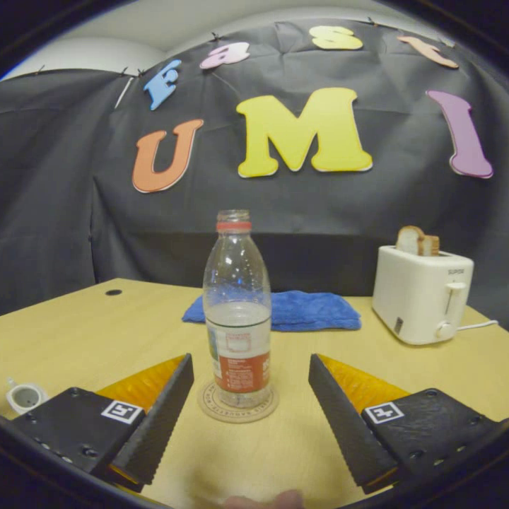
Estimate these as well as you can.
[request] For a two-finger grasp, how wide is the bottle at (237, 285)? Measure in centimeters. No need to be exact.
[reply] roughly 5 centimeters
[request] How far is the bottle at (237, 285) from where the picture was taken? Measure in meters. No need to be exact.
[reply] roughly 0.16 meters
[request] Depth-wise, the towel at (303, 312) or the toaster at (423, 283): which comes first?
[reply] the toaster
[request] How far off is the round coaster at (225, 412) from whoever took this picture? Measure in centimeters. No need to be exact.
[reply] roughly 18 centimeters
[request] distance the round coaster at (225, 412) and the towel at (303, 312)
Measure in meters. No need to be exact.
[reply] roughly 0.27 meters
